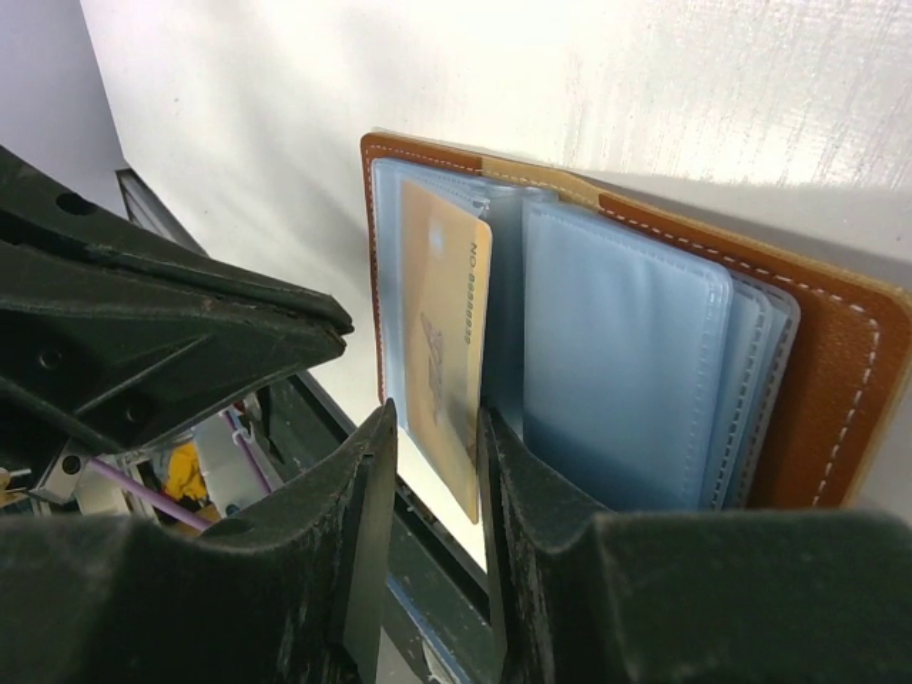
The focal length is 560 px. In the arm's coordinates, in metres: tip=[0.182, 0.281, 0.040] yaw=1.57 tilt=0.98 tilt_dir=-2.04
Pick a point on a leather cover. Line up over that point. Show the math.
Leather cover: at (847, 374)
Spot straight below the gripper: (451, 412)
Gap right in the image ≈ 0.079 m
Gap up in the image ≈ 0.042 m
Image right, in the arm's axes = (cos(yaw), sin(yaw)) = (cos(1.57), sin(1.57)) = (0.001, 1.000)
Image up, in the arm's axes = (-sin(yaw), cos(yaw)) = (-1.000, 0.001)
Move = gap right · image right + gap up · image up = 0.079 · (0.001, 1.000) + 0.042 · (-1.000, 0.001) = (-0.042, 0.079) m
Target = tip + move = (0.182, 0.281) + (-0.042, 0.079) = (0.140, 0.360) m
Length of the move = √((-0.042)² + 0.079²) = 0.089 m
Lined up before moving (within 0.02 m)? 0.089 ≥ 0.02, so no
